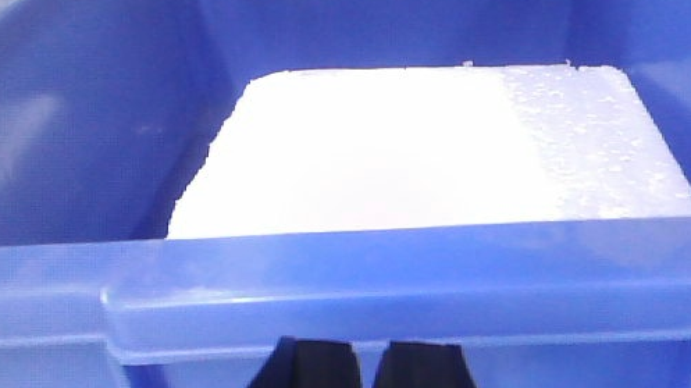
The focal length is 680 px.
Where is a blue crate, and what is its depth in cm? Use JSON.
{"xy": [637, 348], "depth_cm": 16.9}
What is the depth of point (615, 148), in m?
0.35
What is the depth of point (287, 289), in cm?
14.8
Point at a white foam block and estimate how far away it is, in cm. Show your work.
Location: (331, 149)
Edges: (209, 156), (659, 135)
Apparent span = sqrt((659 - 209)^2 + (156 - 135)^2) = 450 px
Real span: about 24.1 cm
Depth = focal length * real span / apparent span = 680 * 24.1 / 450 = 36.4 cm
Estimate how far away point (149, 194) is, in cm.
45.5
